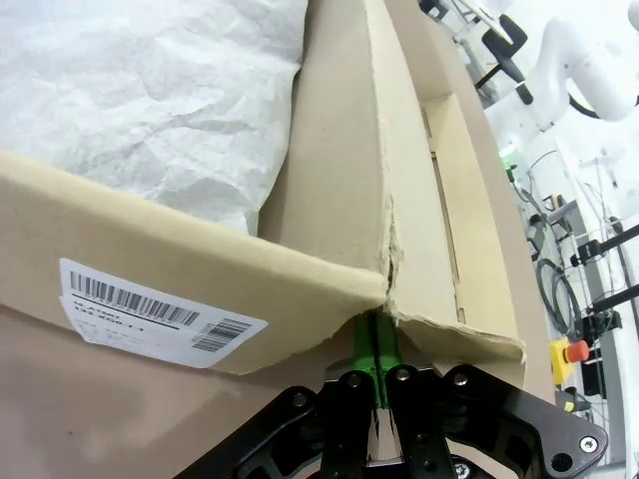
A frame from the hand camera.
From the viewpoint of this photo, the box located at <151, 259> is 6 centimeters away.
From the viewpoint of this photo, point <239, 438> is 9 centimeters away.
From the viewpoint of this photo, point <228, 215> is 11 centimeters away.
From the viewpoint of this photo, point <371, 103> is 11 centimeters away.
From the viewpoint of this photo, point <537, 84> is 60 centimeters away.
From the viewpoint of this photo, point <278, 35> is 17 centimeters away.
